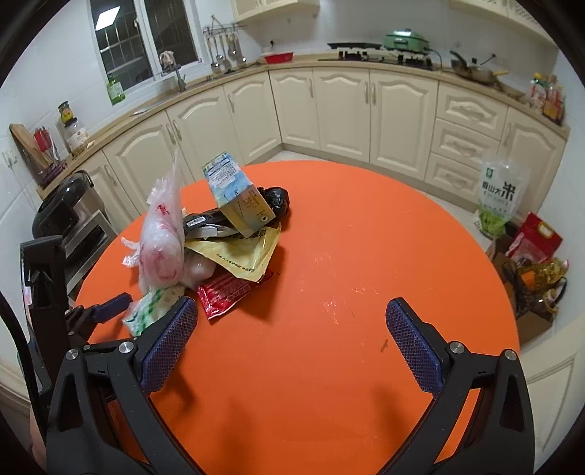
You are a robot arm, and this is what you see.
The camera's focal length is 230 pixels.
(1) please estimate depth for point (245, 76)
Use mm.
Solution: 1295
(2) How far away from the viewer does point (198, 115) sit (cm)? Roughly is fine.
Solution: 119
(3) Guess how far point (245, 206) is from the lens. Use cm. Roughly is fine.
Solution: 21
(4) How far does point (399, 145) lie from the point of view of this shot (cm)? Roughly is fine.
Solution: 121
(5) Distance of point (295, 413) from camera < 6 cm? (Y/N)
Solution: N
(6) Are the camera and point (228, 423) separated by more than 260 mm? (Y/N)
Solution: N
